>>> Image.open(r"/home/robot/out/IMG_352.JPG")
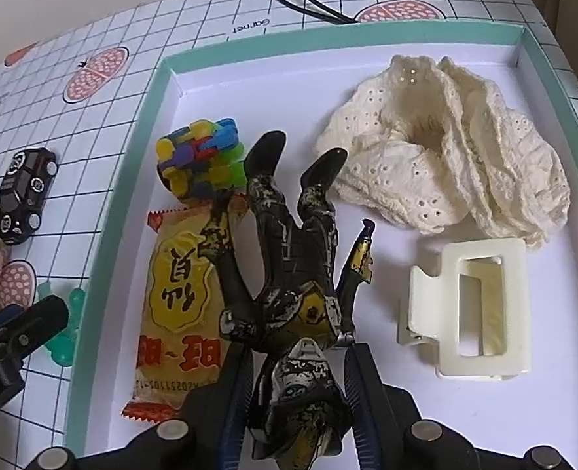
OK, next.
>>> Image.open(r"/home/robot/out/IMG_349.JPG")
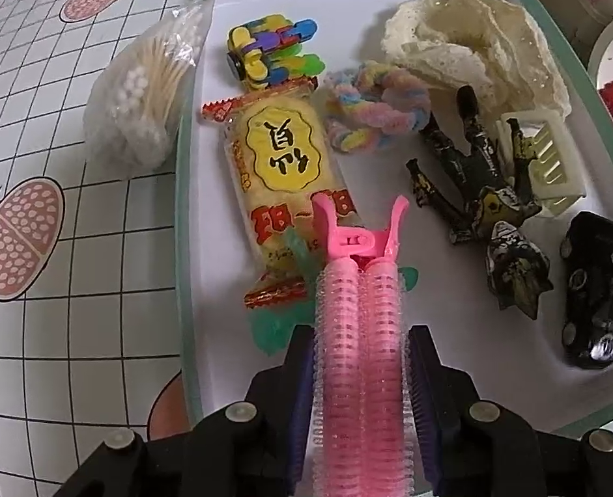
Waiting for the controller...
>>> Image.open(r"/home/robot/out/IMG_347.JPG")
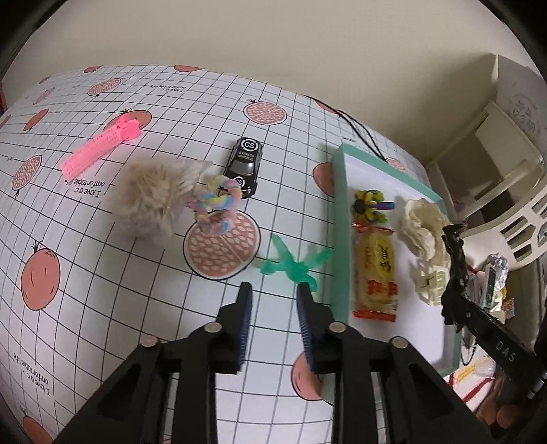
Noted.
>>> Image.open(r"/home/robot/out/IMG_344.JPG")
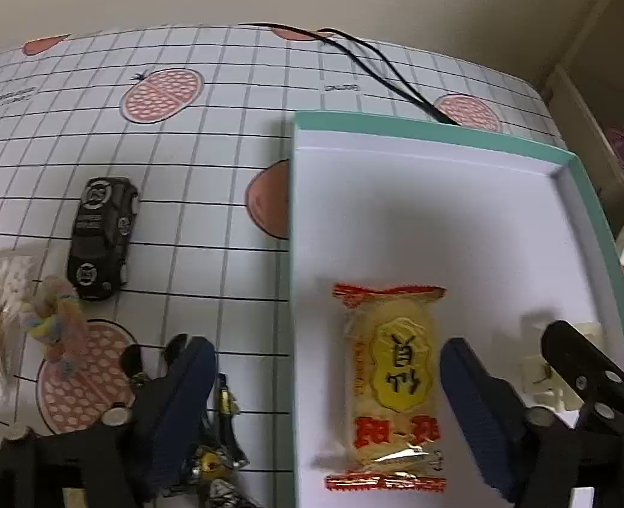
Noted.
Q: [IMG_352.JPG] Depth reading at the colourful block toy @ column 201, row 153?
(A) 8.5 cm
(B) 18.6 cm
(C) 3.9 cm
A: (B) 18.6 cm
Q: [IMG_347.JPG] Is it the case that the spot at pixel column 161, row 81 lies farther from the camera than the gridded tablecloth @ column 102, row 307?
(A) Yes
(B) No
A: (A) Yes
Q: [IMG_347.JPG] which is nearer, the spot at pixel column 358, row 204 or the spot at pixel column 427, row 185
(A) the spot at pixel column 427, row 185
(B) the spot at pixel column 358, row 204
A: (B) the spot at pixel column 358, row 204
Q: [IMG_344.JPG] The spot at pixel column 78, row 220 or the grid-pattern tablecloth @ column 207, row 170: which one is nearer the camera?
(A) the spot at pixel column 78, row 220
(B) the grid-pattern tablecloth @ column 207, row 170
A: (A) the spot at pixel column 78, row 220
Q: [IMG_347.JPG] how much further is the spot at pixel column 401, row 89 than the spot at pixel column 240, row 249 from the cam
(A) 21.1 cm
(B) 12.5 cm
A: (B) 12.5 cm
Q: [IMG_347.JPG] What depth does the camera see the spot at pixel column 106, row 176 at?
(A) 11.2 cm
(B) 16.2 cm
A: (B) 16.2 cm
